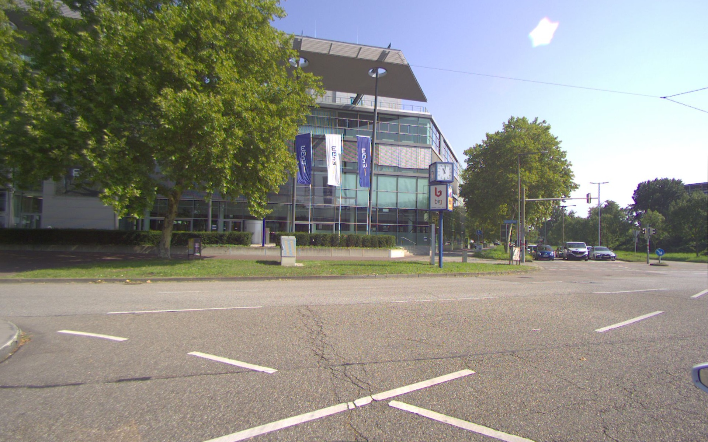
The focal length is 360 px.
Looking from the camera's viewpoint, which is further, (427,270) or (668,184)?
(668,184)

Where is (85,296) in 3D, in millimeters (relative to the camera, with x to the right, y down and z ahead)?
(-6718, 1731, 8983)

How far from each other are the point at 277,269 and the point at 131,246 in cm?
1711

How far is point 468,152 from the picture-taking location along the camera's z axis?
43.1 meters

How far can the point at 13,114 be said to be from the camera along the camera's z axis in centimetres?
1418

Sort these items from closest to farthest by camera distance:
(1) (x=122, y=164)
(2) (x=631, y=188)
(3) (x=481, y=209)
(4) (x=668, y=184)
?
(1) (x=122, y=164) → (3) (x=481, y=209) → (4) (x=668, y=184) → (2) (x=631, y=188)

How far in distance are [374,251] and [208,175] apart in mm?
16891

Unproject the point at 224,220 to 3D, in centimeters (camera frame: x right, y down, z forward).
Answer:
(-1795, -38, 4941)

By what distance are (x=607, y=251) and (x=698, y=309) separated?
3650cm

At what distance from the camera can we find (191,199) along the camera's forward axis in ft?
129

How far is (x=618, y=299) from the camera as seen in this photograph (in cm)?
859

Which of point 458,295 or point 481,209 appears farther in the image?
point 481,209

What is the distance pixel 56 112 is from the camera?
1399 cm

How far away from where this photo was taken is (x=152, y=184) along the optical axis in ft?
53.0

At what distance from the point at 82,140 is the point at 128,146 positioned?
1.64 m

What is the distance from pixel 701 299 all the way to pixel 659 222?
5535 centimetres

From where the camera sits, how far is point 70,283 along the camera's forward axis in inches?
449

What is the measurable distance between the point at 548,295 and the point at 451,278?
16.9 ft

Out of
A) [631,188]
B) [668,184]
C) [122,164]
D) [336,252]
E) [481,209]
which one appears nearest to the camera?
[122,164]

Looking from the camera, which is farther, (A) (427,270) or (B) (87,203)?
(B) (87,203)

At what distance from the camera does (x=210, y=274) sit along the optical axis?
13.5 metres

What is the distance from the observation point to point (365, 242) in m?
30.9

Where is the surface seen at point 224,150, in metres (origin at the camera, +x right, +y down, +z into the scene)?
(-5.73, -3.07, 15.76)
